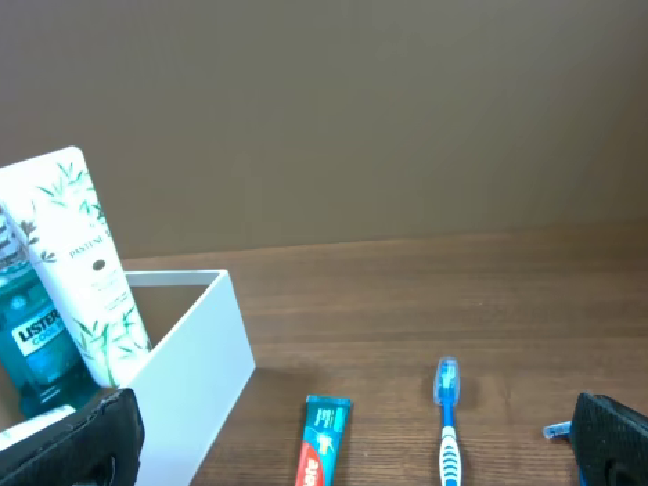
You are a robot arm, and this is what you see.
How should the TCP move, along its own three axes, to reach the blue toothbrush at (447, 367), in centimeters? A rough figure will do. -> Go 6 cm right, 16 cm down and 20 cm forward.
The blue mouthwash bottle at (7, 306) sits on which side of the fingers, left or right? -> My answer: left.
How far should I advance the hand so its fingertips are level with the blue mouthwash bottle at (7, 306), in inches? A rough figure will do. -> About 8 in.
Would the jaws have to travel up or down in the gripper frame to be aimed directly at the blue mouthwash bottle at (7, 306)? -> Move the gripper down.
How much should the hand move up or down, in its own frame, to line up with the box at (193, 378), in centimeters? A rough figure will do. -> The gripper's vertical error to the box at (193, 378), expressed in its own frame, is 14 cm down.
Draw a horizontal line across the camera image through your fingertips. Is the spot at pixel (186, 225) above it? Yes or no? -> Yes.
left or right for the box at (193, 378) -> From what I can see, left.
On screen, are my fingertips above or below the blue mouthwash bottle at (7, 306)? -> In the camera image, the fingertips are below the blue mouthwash bottle at (7, 306).
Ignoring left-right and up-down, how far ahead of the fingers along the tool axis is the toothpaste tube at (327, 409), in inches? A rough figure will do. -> That'd be 7 in.
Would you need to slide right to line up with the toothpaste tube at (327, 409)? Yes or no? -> no
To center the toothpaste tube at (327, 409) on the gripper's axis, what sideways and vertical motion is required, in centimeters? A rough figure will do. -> It's 3 cm left and 18 cm down.
